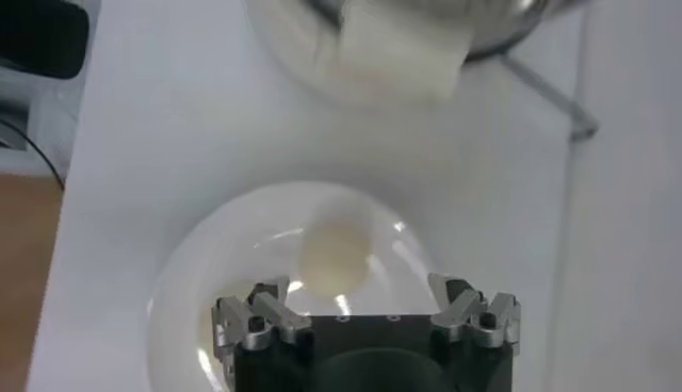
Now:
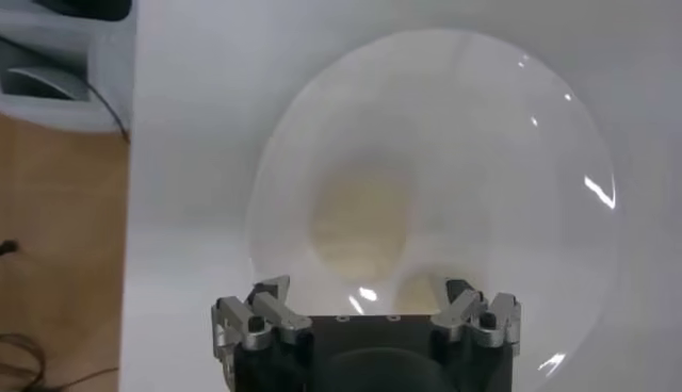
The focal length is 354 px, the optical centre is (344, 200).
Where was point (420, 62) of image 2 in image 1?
[294, 202]
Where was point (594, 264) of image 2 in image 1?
hidden
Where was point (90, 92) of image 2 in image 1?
[27, 143]
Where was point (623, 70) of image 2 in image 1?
[453, 210]
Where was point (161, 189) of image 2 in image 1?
[74, 288]
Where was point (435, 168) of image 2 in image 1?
[302, 279]
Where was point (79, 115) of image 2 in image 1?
[12, 161]
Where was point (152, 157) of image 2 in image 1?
[70, 262]
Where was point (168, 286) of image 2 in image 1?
[69, 368]
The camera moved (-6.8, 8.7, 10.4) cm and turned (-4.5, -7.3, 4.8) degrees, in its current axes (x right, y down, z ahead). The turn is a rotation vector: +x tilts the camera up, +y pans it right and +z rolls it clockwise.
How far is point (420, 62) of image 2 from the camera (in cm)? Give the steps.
In image 1: (294, 202)
Lens distortion: small
Without the rotation = (294, 202) rotated by (4.5, 7.3, -4.8) degrees = (339, 177)
Parallax in y = 177 - 62 = 115 px
Pixels from centre = 177 - 200 = -23 px
Depth = (focal length * move down - pixels from centre * move ahead) / parallax = (354 * 8.7 - (-23) * 10.4) / 115 = (3079.8 - (-239.2)) / 115 = 3319 / 115 = 28.9 cm
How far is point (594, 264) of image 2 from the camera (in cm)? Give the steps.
In image 1: hidden, so can't triangulate
Depth by eye ~ 32.9 cm
